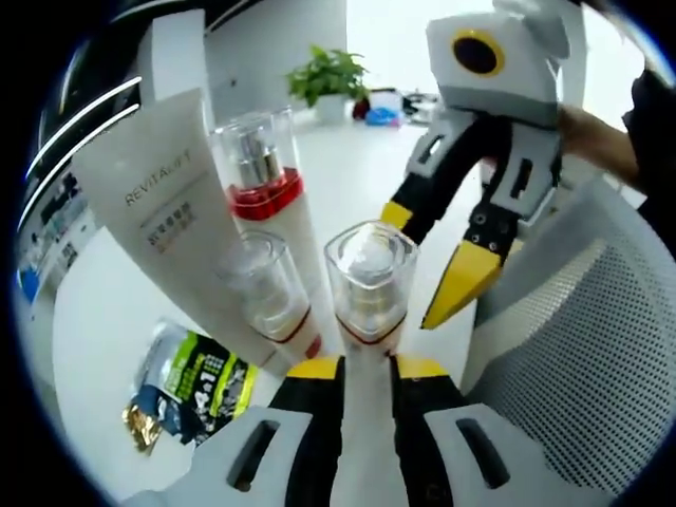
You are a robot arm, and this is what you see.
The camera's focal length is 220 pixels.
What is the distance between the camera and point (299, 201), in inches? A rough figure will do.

Around 4 in.

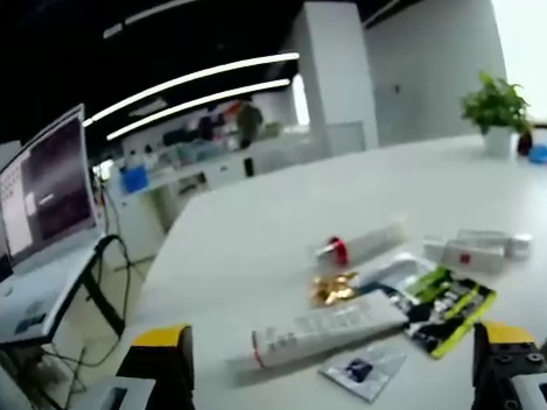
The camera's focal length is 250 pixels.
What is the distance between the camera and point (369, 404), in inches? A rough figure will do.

Around 6 in.

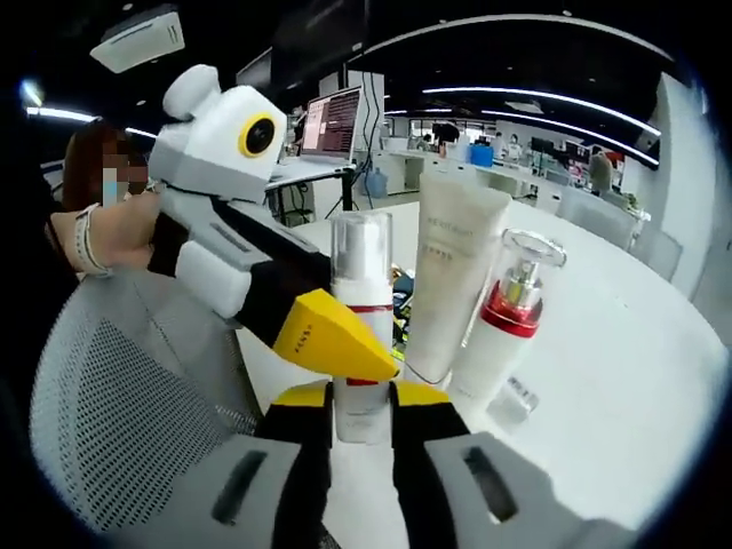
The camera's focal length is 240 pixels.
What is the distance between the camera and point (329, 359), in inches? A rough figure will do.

Around 3 in.

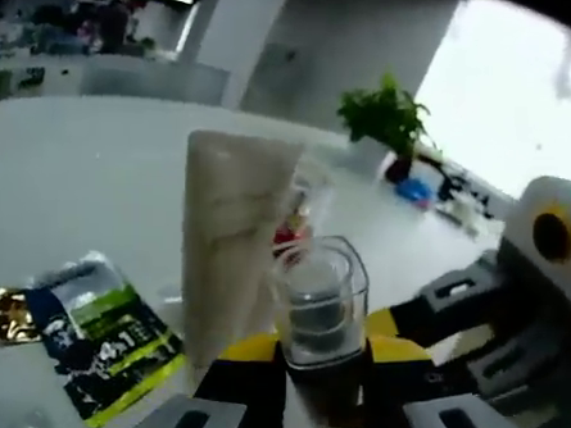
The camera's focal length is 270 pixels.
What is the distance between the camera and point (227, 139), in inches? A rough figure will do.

Around 4 in.

